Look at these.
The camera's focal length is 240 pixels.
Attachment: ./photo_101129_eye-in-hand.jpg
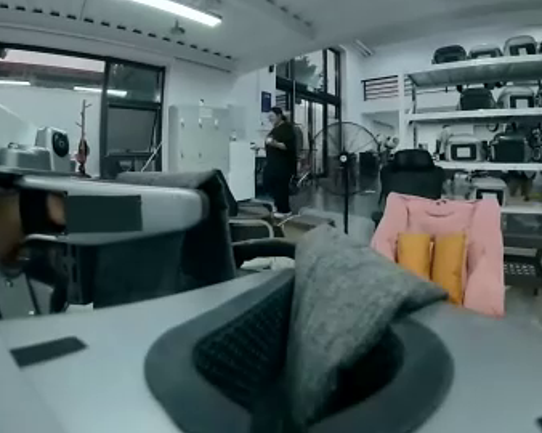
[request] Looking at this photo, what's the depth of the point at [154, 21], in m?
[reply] 2.50 metres
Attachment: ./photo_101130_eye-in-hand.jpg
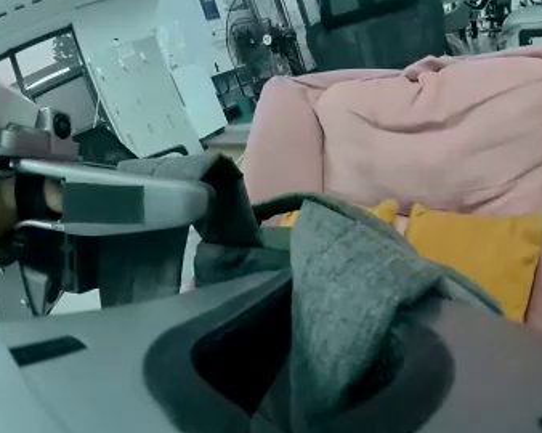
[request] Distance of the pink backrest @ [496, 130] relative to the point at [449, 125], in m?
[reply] 0.06 metres
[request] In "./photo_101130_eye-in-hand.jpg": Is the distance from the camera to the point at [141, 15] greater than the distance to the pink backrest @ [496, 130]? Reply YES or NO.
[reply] YES
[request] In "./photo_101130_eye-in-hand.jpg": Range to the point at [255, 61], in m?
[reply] 3.82 metres
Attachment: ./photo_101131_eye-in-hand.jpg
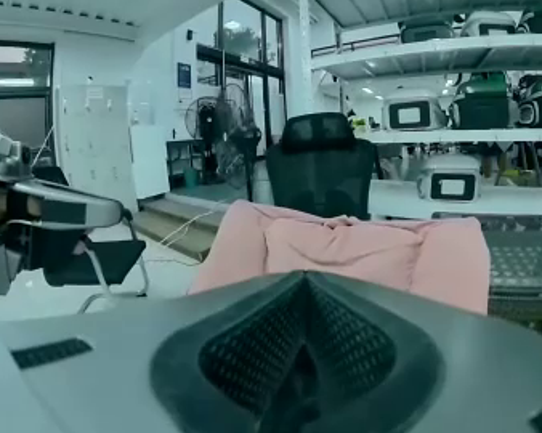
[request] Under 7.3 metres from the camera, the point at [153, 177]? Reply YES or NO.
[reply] YES
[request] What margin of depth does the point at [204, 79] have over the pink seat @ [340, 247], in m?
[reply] 3.81 metres
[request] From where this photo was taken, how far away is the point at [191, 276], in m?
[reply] 2.04 metres
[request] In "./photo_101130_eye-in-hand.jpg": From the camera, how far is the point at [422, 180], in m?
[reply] 0.29 metres
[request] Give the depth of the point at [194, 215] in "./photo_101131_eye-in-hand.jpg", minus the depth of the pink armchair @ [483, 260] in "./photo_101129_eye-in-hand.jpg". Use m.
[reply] 1.98 metres
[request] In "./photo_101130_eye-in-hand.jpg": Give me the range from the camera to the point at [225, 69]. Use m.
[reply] 3.67 metres
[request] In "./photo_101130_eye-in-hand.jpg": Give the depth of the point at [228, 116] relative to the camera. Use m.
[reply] 3.62 metres
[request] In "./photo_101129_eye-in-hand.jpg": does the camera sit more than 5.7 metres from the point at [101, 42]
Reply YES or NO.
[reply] NO
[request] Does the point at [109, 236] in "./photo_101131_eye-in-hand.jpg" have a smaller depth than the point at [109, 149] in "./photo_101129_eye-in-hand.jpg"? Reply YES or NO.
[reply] YES
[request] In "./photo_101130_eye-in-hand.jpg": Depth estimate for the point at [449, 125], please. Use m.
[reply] 0.24 metres
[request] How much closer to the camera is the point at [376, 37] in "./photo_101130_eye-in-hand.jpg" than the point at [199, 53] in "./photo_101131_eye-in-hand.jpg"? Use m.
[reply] 3.44 metres
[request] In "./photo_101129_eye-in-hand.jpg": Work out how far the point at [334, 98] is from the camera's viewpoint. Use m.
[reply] 6.59 metres
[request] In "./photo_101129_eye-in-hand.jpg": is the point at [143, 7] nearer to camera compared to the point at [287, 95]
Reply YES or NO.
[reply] YES
